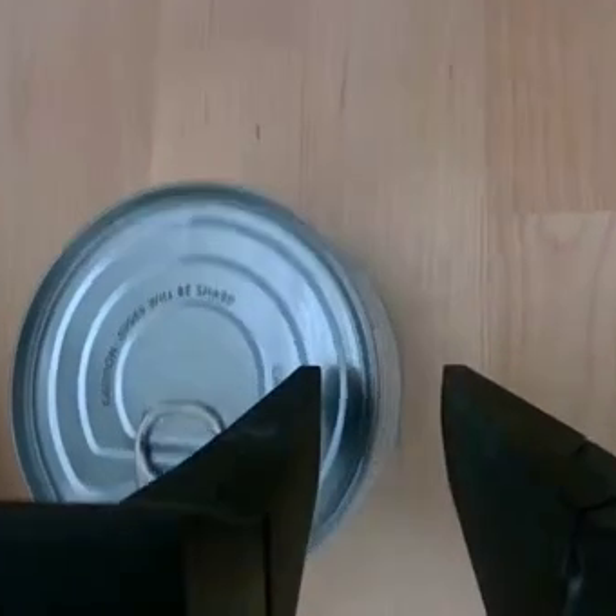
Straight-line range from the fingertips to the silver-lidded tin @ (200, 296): 4cm.
